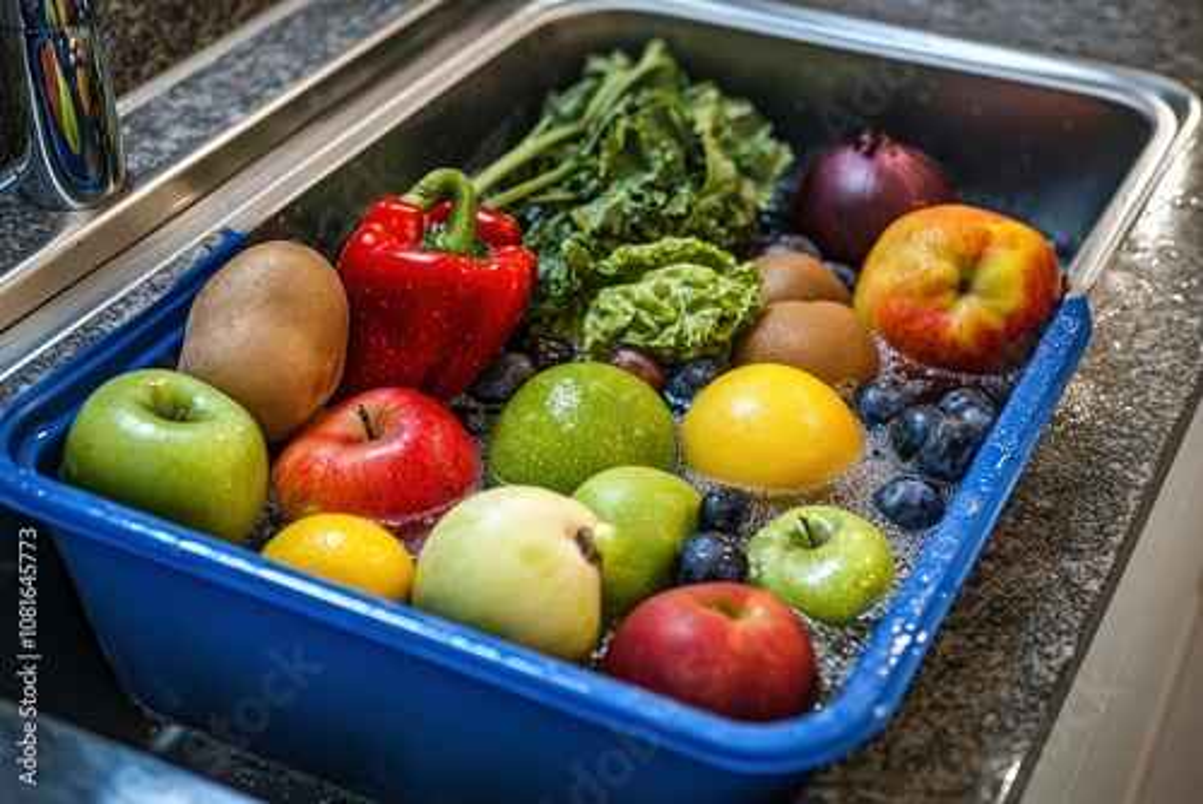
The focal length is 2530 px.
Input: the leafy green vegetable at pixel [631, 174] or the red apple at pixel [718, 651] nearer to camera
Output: the red apple
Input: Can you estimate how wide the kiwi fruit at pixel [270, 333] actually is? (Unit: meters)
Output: 0.063 m
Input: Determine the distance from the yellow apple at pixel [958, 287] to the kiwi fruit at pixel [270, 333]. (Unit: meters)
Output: 0.320 m
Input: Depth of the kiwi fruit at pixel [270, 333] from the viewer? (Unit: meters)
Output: 1.002 m
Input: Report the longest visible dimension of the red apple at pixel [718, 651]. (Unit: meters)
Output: 0.071 m
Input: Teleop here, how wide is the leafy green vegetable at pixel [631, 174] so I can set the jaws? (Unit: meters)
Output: 0.134 m
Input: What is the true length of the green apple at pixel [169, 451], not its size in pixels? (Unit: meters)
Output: 0.076 m
